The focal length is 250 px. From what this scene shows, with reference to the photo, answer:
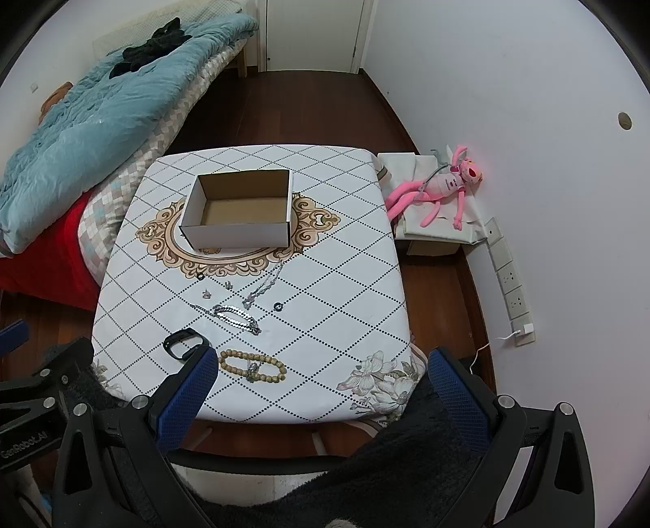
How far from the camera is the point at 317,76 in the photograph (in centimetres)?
163.9

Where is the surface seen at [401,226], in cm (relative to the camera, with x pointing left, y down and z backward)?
(-25.3, -16.2, -77.2)

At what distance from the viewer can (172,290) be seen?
358 mm

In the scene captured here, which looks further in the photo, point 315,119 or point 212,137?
point 315,119

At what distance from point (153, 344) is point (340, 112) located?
1.611 meters

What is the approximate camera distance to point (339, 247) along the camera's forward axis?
16.57 inches

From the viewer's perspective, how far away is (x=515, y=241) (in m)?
0.596

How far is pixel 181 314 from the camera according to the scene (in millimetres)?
344

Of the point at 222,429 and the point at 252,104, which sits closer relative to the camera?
the point at 222,429

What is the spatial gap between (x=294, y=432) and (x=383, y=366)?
47.8 cm

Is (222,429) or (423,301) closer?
(222,429)

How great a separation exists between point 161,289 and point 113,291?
0.116 metres

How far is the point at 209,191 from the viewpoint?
0.417m

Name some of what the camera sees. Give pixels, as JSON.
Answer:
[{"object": "wooden bead bracelet", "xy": [252, 365]}]

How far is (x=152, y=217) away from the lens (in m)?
0.413

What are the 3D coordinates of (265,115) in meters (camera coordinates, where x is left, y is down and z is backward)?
(0.354, -0.993, -1.287)

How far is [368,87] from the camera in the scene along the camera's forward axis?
1.609 m

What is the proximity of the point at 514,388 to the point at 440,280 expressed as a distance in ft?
1.676
